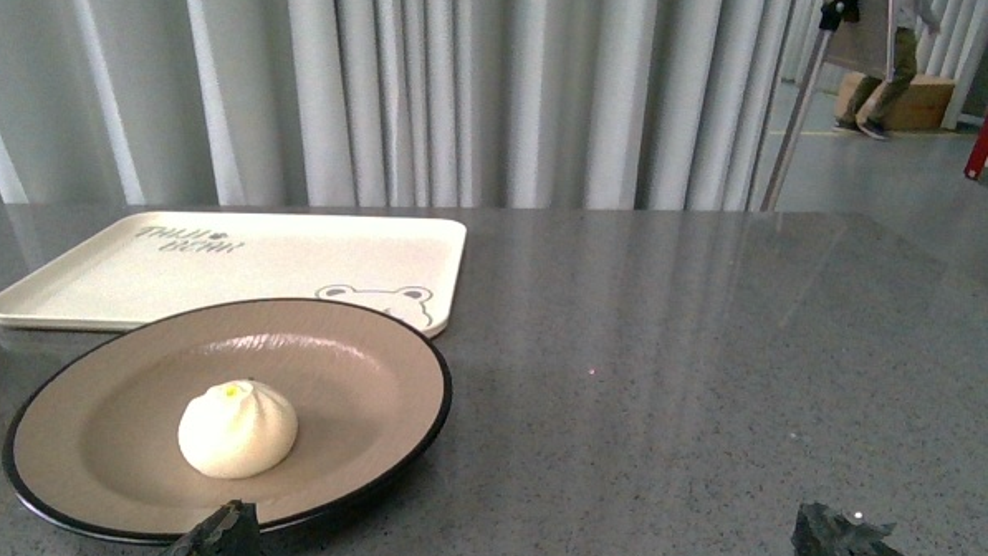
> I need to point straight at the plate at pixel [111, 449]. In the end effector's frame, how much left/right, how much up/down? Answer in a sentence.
The alignment correction needed for the plate at pixel [111, 449] in gripper coordinates is 187 millimetres to the left and 133 millimetres down.
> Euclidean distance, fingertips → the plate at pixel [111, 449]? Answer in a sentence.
The Euclidean distance from the gripper fingertips to the plate is 302 millimetres.
